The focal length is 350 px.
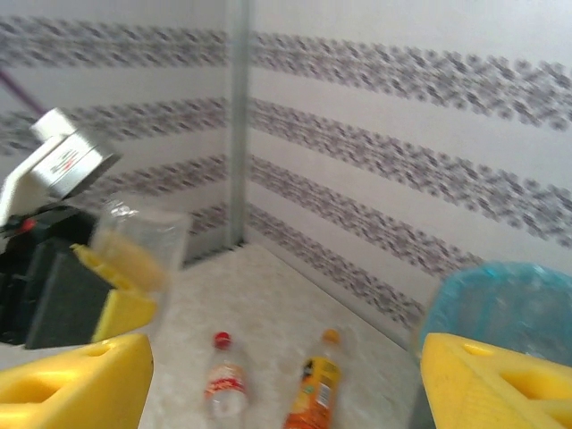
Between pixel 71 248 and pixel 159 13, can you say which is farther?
pixel 159 13

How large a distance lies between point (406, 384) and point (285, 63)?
63.7 cm

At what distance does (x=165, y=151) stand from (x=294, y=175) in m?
0.28

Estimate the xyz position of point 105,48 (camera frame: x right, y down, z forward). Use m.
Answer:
(-0.310, -0.292, 0.599)

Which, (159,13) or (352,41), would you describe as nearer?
(352,41)

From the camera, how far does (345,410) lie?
548mm

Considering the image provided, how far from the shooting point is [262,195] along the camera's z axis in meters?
0.88

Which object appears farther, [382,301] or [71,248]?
[382,301]

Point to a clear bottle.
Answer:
(138, 237)

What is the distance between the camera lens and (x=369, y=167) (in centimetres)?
62.7

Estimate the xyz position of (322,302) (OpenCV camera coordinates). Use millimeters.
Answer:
(78, 183, 763)

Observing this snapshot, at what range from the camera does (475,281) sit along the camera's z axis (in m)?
0.40

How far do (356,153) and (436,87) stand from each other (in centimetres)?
17.7

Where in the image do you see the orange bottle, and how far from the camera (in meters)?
(315, 393), 0.505 meters

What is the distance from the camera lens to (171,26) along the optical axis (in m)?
0.66

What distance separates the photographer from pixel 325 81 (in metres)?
0.64

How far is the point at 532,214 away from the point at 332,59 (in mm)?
403

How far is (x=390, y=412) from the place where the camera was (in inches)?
21.66

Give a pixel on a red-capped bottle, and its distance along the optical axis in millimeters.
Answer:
(223, 383), 503 millimeters

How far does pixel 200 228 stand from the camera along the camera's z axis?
0.91 m
